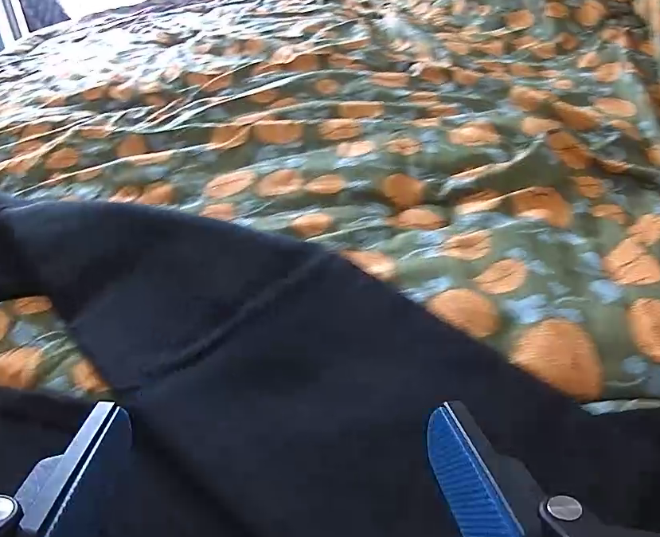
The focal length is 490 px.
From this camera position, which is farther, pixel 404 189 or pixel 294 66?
pixel 294 66

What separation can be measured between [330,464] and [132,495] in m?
0.094

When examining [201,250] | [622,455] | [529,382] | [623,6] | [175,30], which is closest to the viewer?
[622,455]

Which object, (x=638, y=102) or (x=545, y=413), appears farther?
(x=638, y=102)

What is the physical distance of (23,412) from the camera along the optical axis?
0.769ft

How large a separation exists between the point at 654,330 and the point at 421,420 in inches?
6.03

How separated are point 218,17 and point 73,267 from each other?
97.8 centimetres

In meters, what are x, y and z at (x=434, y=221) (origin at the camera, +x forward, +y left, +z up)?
(0.373, -0.081, 0.037)

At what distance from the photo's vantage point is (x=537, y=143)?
0.401 meters

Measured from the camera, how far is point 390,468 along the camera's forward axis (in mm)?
199

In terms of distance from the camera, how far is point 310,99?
0.560 metres

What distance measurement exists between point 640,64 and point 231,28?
811 mm

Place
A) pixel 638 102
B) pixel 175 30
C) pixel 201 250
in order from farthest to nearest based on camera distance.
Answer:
1. pixel 175 30
2. pixel 638 102
3. pixel 201 250

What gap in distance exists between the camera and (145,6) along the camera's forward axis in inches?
56.47

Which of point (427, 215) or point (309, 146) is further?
point (309, 146)

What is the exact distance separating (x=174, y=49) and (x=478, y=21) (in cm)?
58.7

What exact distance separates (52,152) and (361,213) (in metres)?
0.401

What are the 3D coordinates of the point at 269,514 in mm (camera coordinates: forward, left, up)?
(186, 23, -103)

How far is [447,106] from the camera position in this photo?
1.673 feet

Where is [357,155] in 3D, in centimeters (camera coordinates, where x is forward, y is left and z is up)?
(44.2, -2.7, 10.3)

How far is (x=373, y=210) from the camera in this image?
38.7 centimetres

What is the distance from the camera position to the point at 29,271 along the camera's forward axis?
13.01 inches

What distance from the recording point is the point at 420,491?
18.9 cm
